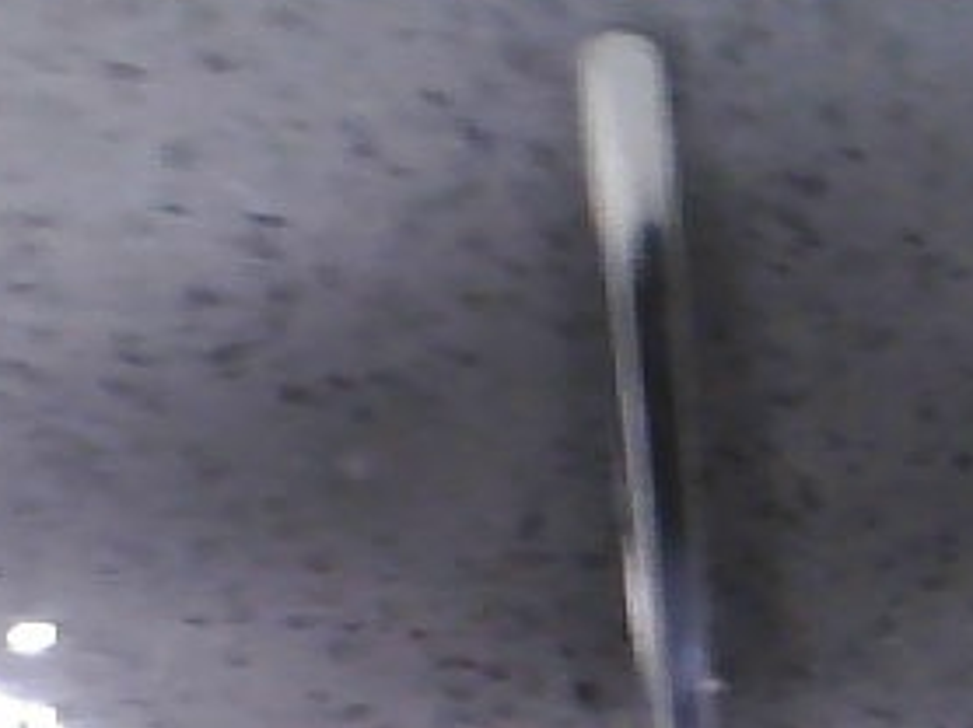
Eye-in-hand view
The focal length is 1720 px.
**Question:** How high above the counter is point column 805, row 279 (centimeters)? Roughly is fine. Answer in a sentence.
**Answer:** Its height is 0 centimeters.

